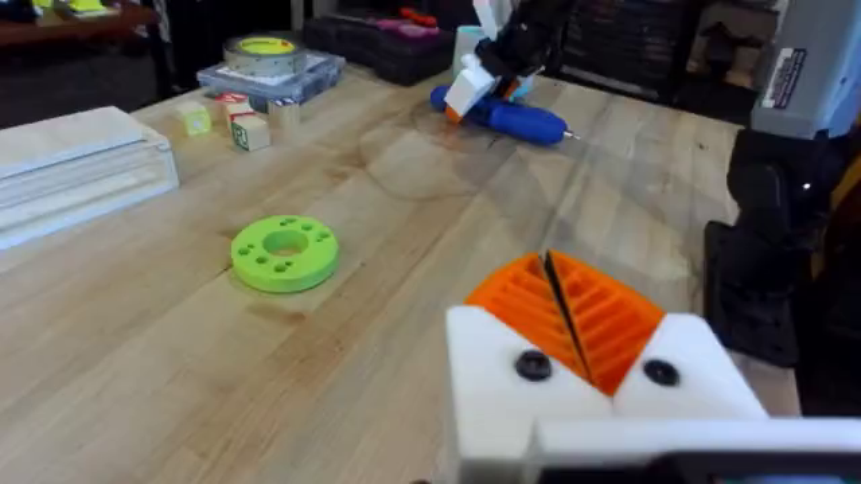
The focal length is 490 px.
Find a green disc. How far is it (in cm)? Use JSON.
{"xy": [285, 246], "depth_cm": 43.5}
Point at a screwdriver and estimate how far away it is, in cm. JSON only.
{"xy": [528, 123], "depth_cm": 65.7}
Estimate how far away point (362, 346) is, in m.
0.364
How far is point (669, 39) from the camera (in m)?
1.549
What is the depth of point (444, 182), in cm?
57.1
